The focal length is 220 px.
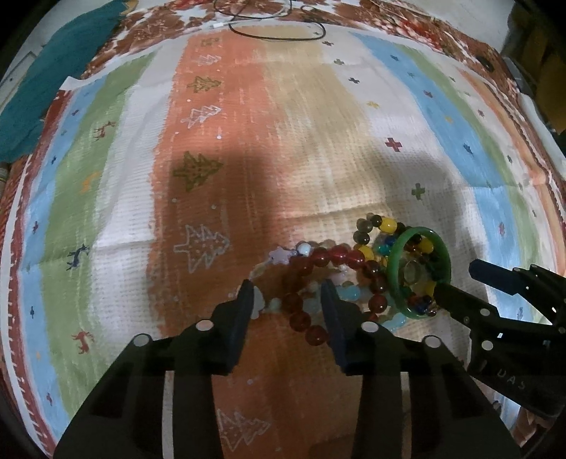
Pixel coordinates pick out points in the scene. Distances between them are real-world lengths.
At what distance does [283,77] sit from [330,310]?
0.246 m

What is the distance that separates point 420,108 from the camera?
213mm

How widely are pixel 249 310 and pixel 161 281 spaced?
0.078m

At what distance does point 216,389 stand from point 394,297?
0.136 m

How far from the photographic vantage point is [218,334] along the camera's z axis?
2.95 inches

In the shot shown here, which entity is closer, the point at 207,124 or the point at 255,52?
the point at 207,124

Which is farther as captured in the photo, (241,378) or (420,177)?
(420,177)

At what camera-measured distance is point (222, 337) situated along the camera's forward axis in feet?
0.242

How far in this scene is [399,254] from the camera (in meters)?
0.135

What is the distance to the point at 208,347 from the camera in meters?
0.069

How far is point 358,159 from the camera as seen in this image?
0.177 metres

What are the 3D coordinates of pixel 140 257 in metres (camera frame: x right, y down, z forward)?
(-0.109, 0.018, 0.135)

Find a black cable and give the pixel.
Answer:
(277, 39)

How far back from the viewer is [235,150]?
0.171 m

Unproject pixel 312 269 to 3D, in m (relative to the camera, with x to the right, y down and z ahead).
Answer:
(0.017, 0.024, 0.141)

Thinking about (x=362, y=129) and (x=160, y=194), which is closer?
(x=160, y=194)

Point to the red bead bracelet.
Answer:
(328,257)

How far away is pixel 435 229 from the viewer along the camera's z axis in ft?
0.528

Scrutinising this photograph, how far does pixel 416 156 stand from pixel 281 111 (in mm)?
143
